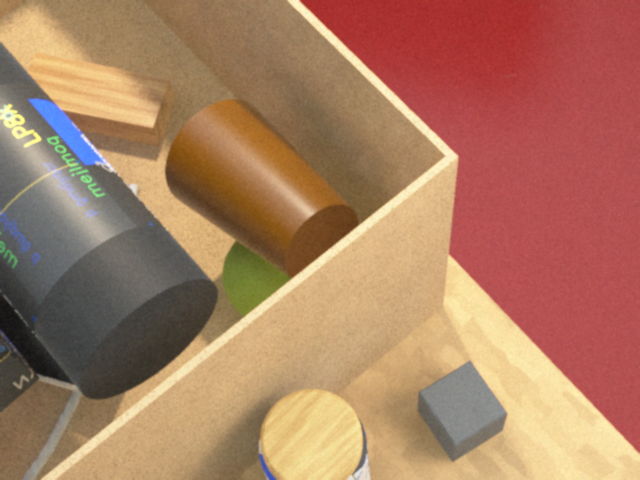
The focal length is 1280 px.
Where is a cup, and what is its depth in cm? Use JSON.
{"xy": [256, 186], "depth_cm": 75.9}
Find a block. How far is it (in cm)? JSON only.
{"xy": [461, 411], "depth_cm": 79.3}
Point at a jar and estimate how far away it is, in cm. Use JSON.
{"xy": [313, 439], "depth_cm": 71.1}
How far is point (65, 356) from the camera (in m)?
0.638
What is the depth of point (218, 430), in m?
0.727
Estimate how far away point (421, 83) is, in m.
1.794
